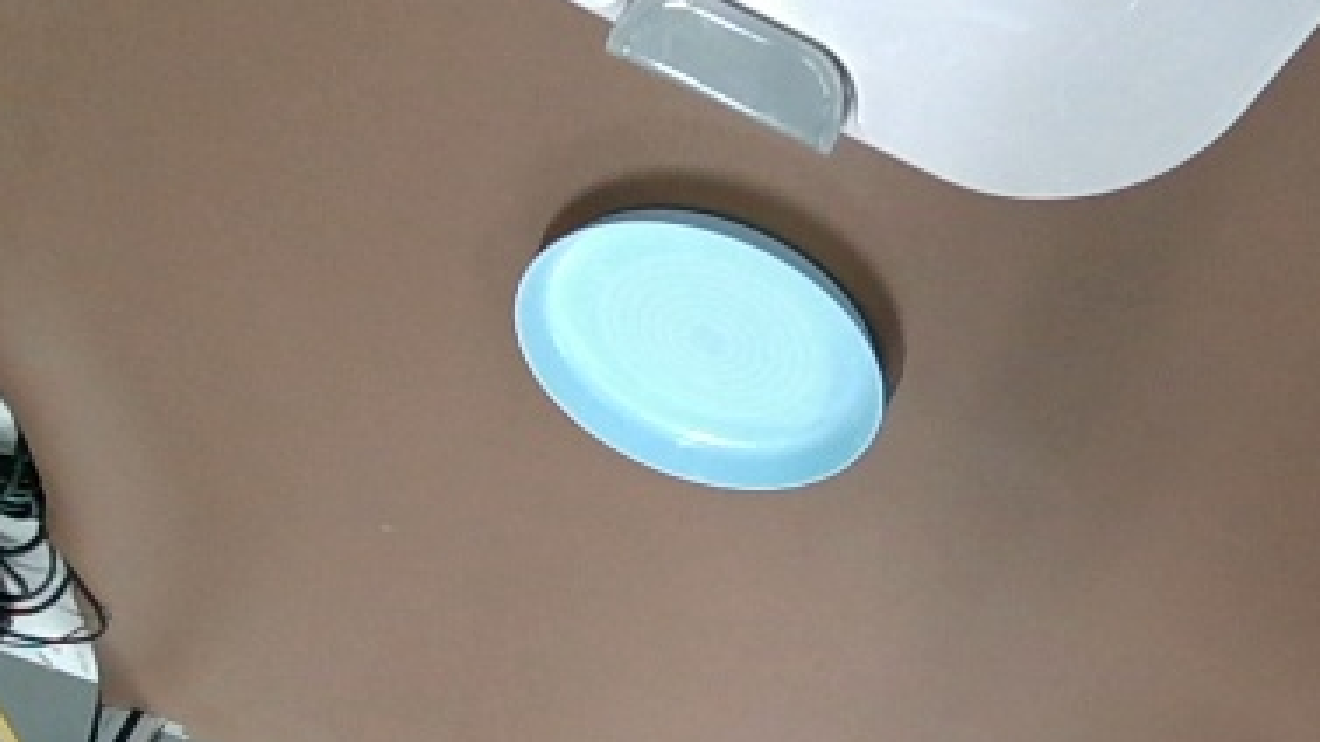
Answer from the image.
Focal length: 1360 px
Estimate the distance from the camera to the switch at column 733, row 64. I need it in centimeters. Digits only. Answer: 36
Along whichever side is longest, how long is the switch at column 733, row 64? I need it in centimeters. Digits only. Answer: 7
